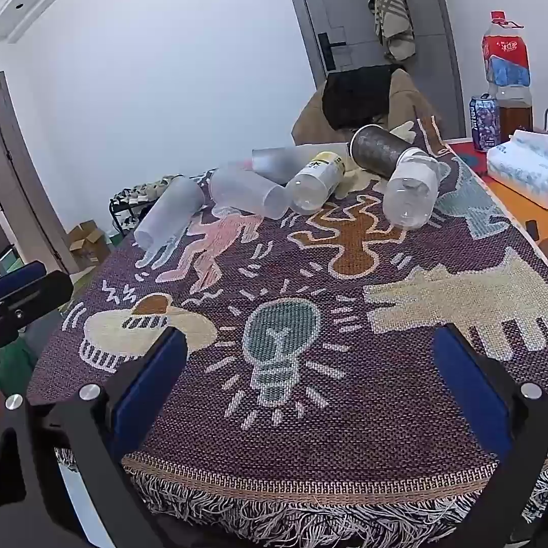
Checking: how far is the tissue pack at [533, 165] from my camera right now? 351 mm.
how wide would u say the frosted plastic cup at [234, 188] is Just about 69 mm.
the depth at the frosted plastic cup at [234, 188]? Estimated at 533 mm.
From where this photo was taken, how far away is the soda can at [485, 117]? It's roughly 505 mm from the lens.
